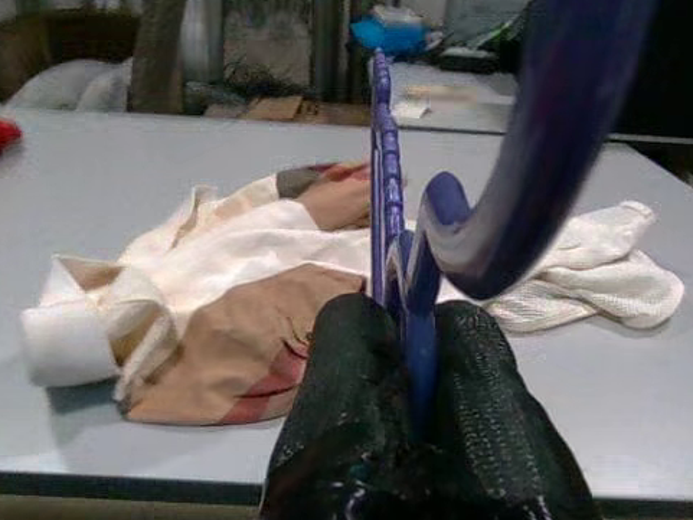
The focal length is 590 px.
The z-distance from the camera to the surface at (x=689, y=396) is 34.9 cm.
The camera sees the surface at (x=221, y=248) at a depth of 39.8 cm.
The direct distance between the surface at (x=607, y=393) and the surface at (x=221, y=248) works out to 26.0 cm.
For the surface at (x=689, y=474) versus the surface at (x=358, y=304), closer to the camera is the surface at (x=358, y=304).
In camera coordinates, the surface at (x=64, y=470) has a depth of 27.3 cm.
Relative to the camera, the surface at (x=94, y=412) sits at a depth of 30.9 cm.
